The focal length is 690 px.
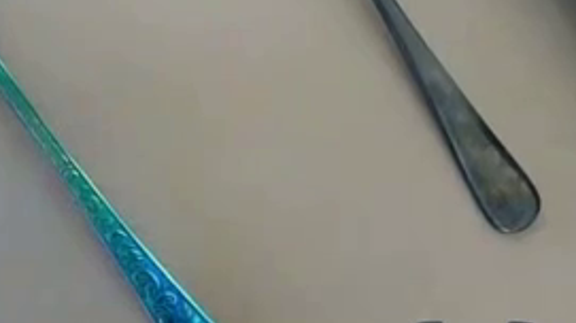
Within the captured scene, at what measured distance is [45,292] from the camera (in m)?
0.197

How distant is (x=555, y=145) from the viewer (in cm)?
22.2

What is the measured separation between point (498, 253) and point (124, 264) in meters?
0.112

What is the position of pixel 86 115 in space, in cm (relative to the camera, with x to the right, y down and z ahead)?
(-5.3, -1.2, 20.0)

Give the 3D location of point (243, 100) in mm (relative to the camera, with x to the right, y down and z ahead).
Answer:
(-12, -17, 210)

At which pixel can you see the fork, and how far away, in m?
(122, 241), 0.193 m

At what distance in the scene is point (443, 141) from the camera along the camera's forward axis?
0.708 ft

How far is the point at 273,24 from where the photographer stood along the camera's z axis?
216mm

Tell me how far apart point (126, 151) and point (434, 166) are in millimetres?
91

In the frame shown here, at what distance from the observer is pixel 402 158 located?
0.700 ft

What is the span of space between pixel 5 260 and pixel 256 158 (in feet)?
0.236

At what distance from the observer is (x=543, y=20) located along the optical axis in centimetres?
22.9

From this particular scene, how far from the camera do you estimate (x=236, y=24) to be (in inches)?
8.44

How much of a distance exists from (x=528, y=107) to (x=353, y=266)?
0.080 meters

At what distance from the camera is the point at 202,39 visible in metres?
0.212
